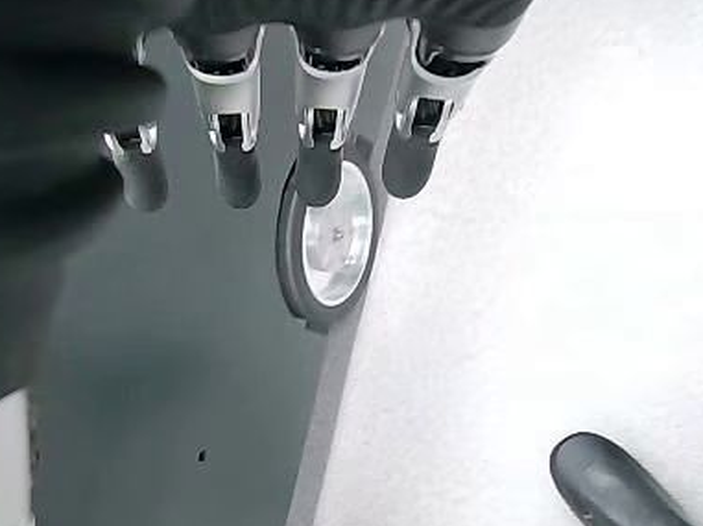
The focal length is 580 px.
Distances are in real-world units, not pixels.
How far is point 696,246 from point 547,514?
0.263m

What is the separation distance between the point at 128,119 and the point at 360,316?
590 millimetres

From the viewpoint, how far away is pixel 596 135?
61.7cm

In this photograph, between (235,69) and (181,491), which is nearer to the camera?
(235,69)

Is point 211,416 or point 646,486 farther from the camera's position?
point 646,486

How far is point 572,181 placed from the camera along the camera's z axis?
24.10 inches

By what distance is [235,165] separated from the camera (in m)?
0.177

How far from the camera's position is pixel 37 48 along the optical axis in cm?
4.8

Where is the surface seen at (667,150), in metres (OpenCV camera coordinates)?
(0.271, -0.094, 0.594)

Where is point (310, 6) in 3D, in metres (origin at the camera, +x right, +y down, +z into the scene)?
(-0.006, -0.035, 0.087)

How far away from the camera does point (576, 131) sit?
2.045 ft

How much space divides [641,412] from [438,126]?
47.8 cm

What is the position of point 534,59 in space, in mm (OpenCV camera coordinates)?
(173, -196, 655)

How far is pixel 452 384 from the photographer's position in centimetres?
59.7

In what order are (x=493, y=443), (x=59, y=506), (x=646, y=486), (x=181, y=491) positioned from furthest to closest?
(x=493, y=443)
(x=646, y=486)
(x=181, y=491)
(x=59, y=506)

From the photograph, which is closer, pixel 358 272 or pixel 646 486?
pixel 646 486

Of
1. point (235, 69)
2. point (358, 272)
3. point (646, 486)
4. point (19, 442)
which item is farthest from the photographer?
point (358, 272)

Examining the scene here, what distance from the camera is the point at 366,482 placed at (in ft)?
1.956

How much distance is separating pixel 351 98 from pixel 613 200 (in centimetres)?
49.0

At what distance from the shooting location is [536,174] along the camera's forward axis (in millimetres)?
625

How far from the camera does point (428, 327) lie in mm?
618

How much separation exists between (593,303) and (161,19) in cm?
57.1

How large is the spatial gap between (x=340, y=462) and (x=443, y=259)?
9.38 inches
